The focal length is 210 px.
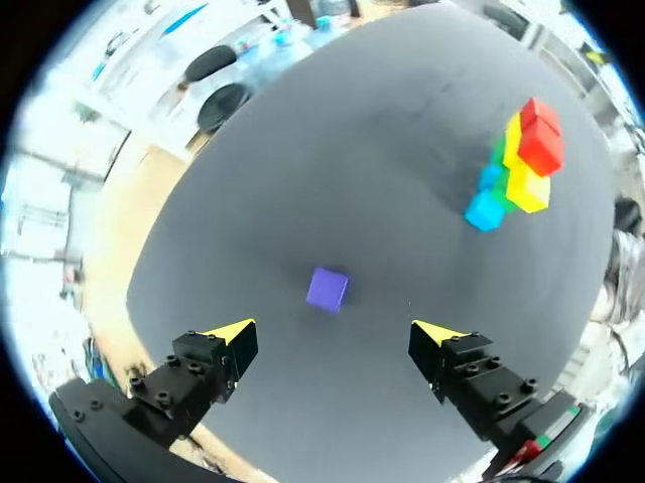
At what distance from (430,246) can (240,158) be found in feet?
0.817

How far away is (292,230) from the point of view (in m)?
0.220

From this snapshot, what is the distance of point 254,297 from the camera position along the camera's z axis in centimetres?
22.1

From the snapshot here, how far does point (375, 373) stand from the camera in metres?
0.193

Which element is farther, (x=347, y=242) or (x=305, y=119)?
(x=305, y=119)

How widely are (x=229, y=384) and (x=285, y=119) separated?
28.0cm

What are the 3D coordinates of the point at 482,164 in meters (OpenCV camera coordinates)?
(0.179, -0.098, 0.193)

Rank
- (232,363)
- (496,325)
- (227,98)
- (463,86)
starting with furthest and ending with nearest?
1. (227,98)
2. (463,86)
3. (496,325)
4. (232,363)

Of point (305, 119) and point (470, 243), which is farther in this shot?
point (305, 119)

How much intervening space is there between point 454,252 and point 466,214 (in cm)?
4.2

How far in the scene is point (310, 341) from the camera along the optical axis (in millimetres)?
207

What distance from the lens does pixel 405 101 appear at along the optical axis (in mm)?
214

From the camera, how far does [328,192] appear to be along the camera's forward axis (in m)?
0.218

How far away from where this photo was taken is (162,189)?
1187mm

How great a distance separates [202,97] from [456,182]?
4.595ft

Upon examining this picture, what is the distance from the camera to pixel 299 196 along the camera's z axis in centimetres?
22.2

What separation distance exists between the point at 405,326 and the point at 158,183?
1.855 m

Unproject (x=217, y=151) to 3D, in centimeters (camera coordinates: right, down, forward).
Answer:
(-16.3, -13.5, 24.8)

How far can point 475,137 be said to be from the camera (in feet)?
0.644

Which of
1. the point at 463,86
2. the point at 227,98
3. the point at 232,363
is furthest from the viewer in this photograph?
the point at 227,98

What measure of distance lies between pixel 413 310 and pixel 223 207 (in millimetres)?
248

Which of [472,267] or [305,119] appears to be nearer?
[472,267]

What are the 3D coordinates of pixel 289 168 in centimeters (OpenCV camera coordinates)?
(-4.8, -8.8, 22.7)
